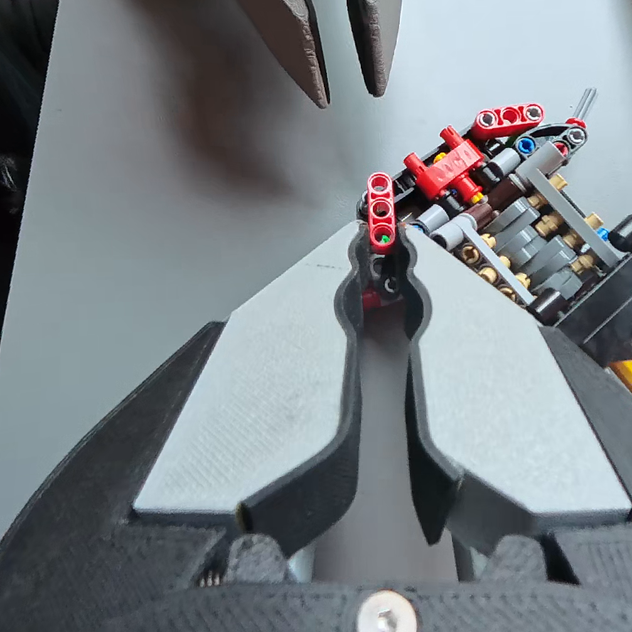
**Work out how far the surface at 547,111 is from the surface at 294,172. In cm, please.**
approx 10.1 centimeters

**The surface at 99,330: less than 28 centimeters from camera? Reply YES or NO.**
YES.

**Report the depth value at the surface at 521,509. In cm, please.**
Its depth is about 6.3 centimeters.

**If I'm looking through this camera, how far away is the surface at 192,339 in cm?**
The depth is 9.6 centimeters.

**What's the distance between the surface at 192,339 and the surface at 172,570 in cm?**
4.2 centimeters or so.

